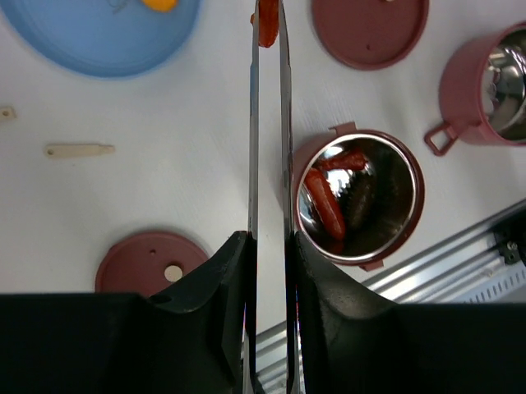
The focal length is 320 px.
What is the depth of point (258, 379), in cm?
45.7
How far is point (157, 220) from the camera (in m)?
0.39
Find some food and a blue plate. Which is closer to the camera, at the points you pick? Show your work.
Food: pixel (325, 204), depth ≈ 39.1 cm
Blue plate: pixel (103, 38), depth ≈ 34.0 cm
Depths: 34.0 < 39.1
Answer: blue plate
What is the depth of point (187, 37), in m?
0.34
